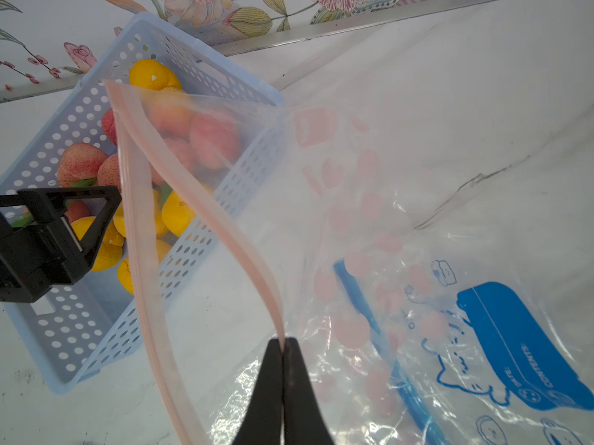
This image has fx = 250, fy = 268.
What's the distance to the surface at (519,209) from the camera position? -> It's 27.0 cm away.
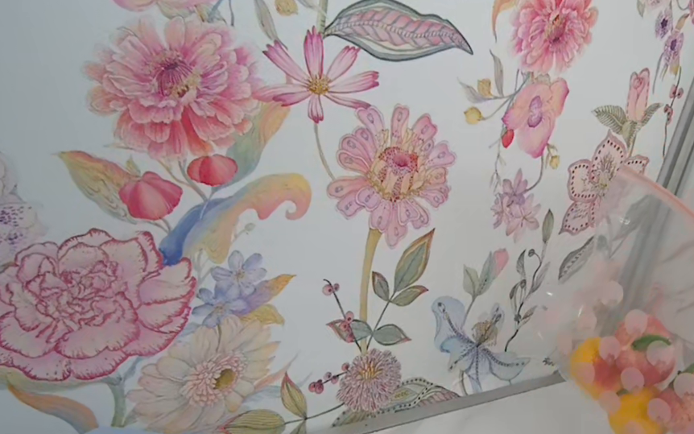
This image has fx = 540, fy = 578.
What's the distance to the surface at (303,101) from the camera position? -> It's 55.3 cm away.
